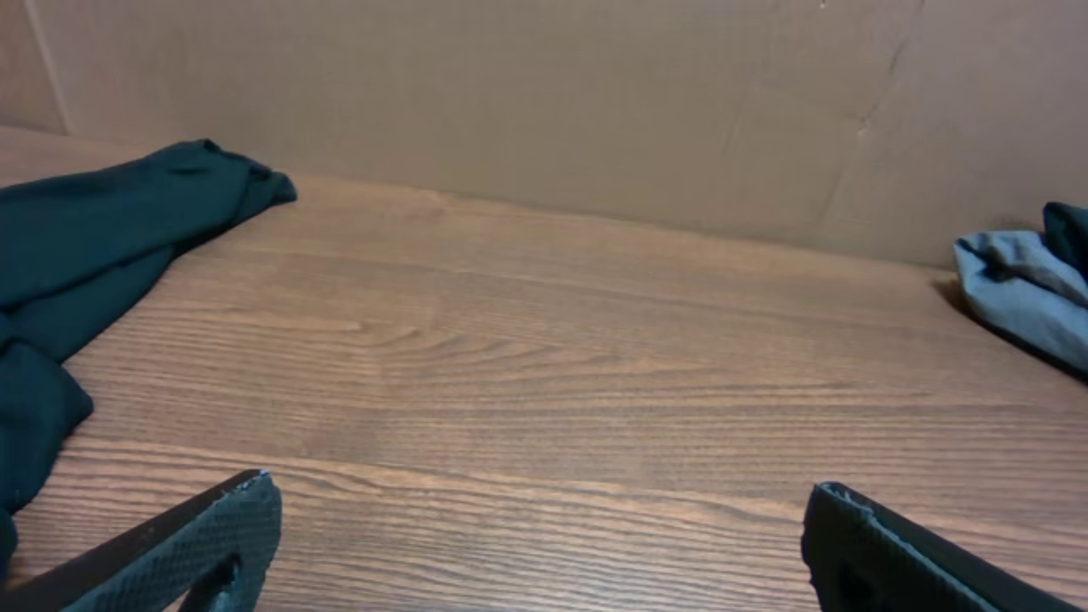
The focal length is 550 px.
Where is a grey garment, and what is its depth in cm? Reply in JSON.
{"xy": [1025, 289], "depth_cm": 53.7}
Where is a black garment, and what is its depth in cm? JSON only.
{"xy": [96, 226], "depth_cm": 37.9}
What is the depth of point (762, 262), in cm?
59.6
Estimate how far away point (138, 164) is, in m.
0.466
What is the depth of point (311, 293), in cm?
40.5
